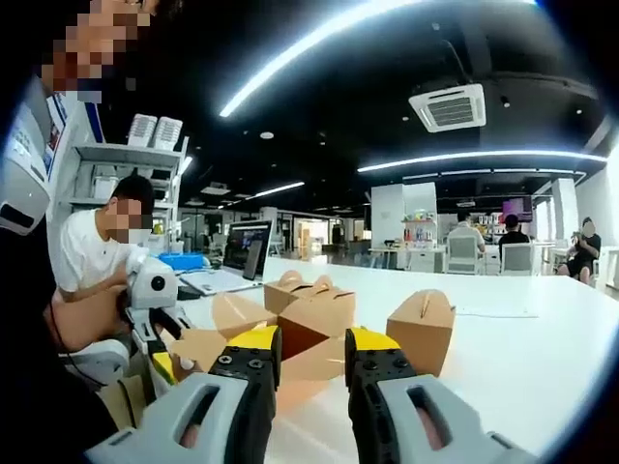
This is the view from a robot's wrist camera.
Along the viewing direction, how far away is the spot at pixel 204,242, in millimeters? 5213 mm
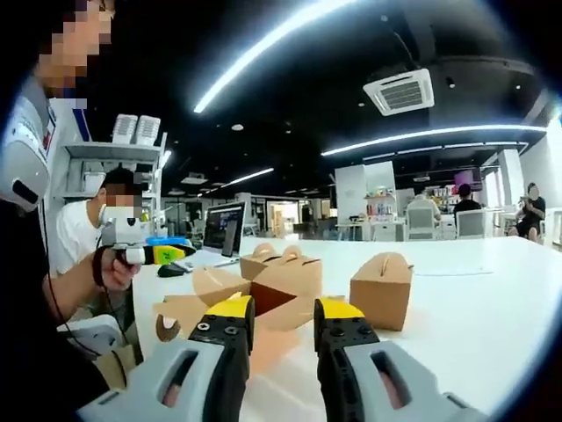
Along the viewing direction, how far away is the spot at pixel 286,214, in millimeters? 5441 mm
